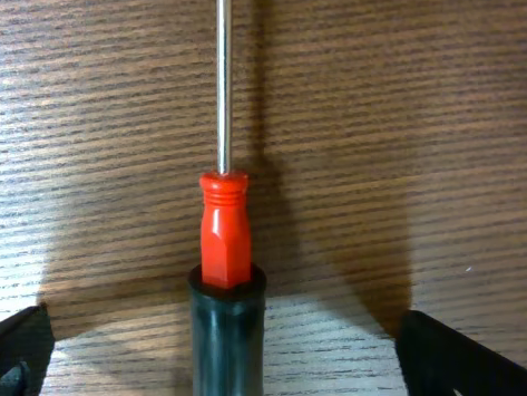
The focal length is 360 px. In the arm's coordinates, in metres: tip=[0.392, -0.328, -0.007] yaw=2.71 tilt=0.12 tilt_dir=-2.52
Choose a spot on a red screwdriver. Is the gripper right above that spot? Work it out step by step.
Red screwdriver: at (226, 280)
Going straight down, the gripper lands at: (224, 326)
Offset right in the picture ≈ 0.000 m
Offset up in the picture ≈ 0.021 m
Picture right, in the arm's axes = (cos(yaw), sin(yaw)) = (cos(2.71), sin(2.71)) = (-0.908, 0.418)
Picture up, in the arm's axes = (-sin(yaw), cos(yaw)) = (-0.418, -0.908)
Move = offset right × picture right + offset up × picture up = 0.000 × (-0.908, 0.418) + 0.021 × (-0.418, -0.908) = (-0.009, -0.019) m
Goal = tip + move = (0.392, -0.328) + (-0.009, -0.019) = (0.383, -0.347) m
Length of the move = √((-0.009)² + (-0.019)²) = 0.021 m
Lined up (within 0.02 m)? 0.021 ≥ 0.02, so no
